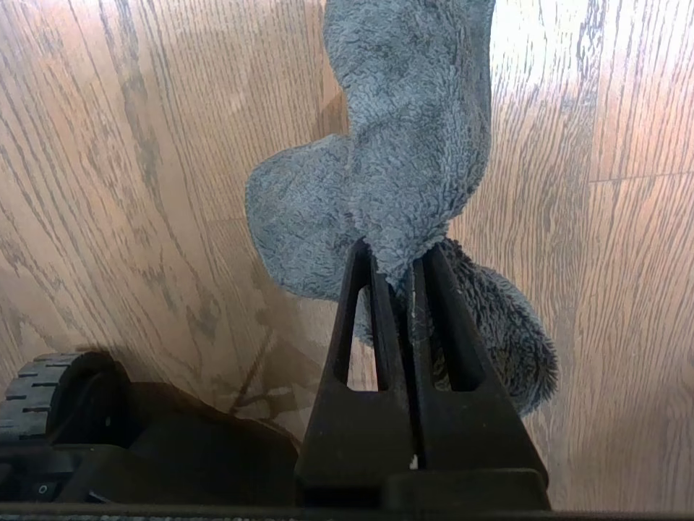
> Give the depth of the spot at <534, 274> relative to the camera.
Around 0.492m.
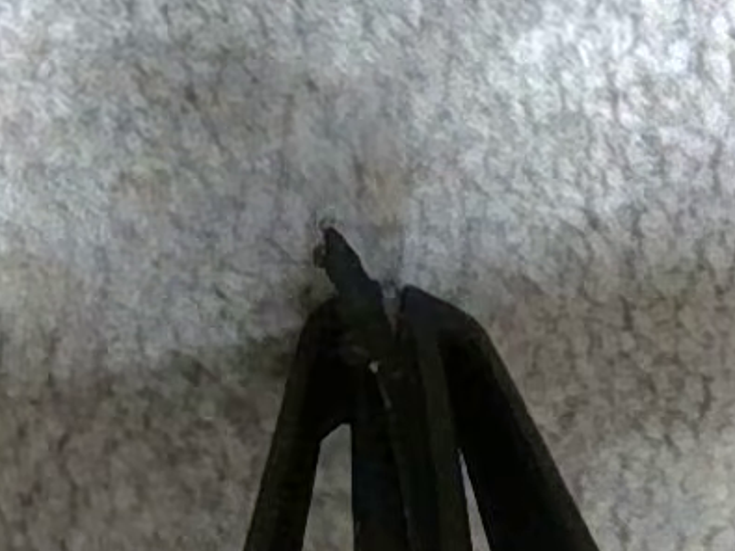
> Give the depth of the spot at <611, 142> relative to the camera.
Around 0.161m.
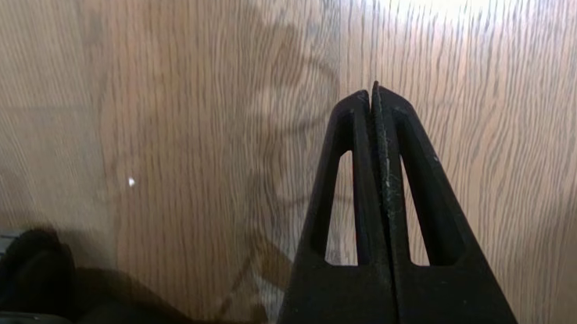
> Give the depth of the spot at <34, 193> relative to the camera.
Around 0.572m.
